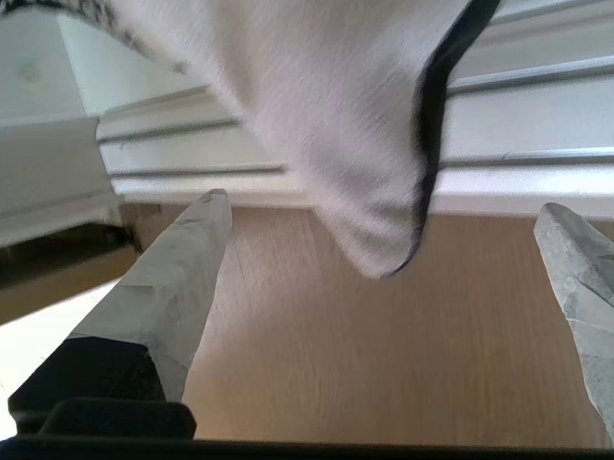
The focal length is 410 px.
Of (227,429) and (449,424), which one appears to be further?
(227,429)

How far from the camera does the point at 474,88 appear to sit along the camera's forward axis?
0.233 meters

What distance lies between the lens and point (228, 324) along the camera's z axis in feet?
2.062

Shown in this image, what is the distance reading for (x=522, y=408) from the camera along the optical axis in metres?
0.352

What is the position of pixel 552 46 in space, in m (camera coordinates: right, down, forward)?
(0.128, -0.096, 0.201)

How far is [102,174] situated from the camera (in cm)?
53.3

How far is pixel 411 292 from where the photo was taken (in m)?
0.395

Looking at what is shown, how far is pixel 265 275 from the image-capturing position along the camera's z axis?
0.533m

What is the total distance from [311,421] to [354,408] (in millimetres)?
94

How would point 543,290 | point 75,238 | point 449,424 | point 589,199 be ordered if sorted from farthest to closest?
point 75,238 > point 449,424 > point 543,290 > point 589,199

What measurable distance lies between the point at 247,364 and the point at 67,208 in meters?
0.321

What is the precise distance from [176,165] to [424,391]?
0.354 meters

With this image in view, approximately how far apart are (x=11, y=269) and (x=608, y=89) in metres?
0.704

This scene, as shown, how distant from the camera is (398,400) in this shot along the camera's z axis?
1.474 ft

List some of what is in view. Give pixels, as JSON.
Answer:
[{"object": "cushion", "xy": [331, 127]}]

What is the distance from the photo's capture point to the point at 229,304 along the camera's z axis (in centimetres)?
60.9

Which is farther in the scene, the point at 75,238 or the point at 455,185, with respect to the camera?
the point at 75,238

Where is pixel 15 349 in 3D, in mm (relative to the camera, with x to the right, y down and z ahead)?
(-1016, 418, 1526)
